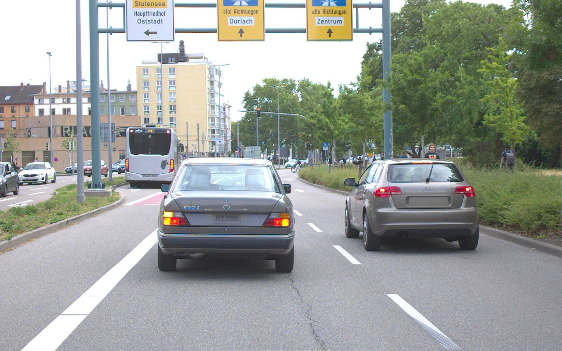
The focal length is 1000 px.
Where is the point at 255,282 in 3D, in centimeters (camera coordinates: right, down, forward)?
(-28, 126, 1147)

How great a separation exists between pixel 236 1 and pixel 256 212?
26.0 m

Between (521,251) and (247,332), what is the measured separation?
8.32 metres

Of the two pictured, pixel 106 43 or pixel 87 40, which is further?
pixel 106 43

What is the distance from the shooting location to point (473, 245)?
15.5 meters

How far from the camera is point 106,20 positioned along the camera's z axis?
35.9 meters

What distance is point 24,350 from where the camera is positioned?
7.57 metres

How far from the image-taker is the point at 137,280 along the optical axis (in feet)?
38.6

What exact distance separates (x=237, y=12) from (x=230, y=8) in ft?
0.91

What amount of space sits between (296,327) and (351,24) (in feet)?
95.1

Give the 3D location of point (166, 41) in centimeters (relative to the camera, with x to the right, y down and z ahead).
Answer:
(-409, -468, 3630)

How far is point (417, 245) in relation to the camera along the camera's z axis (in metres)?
16.7

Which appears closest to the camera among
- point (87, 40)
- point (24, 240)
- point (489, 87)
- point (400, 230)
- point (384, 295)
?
point (384, 295)

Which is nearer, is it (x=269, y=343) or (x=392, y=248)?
(x=269, y=343)

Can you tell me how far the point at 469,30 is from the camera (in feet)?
229

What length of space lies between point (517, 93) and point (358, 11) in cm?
2424

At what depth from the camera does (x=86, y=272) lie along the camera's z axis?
40.7 ft

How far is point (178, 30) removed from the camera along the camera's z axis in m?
36.1

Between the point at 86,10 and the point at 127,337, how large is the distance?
77.9 ft

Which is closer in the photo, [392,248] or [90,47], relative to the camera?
[392,248]

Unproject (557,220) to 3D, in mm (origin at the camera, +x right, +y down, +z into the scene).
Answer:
(4553, 797, 16405)

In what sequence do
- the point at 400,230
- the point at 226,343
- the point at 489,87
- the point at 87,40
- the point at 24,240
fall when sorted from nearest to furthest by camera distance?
the point at 226,343 → the point at 400,230 → the point at 24,240 → the point at 87,40 → the point at 489,87

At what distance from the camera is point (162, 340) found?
800 cm
